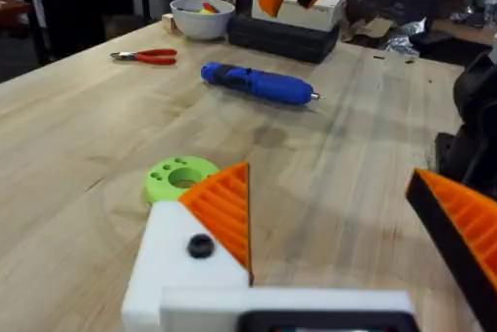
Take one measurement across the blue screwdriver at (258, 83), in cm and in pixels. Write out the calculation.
Physical size ≈ 4.3 cm
Edge pixels: (256, 96), (261, 71)
Size in the image = √((261 − 256)² + (96 − 71)²) = 25 px
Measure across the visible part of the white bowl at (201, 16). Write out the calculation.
Physical size ≈ 12.8 cm
Edge pixels: (173, 18), (229, 18)
Size in the image = 229 − 173 = 56 px
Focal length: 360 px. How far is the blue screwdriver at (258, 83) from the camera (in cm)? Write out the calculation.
Depth = focal length × physical size / size in the image = 360 × 4.3 / 25 = 61.9 cm
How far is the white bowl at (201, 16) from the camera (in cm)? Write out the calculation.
Depth = focal length × physical size / size in the image = 360 × 12.8 / 56 = 82.3 cm
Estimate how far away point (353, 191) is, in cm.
44.7
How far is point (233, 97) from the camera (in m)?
0.63
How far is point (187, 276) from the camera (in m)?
0.12
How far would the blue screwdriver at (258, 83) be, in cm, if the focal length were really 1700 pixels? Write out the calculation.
Depth = focal length × physical size / size in the image = 1700 × 4.3 / 25 = 292.4 cm
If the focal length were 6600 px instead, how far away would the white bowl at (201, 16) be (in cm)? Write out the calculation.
Depth = focal length × physical size / size in the image = 6600 × 12.8 / 56 = 1508.6 cm
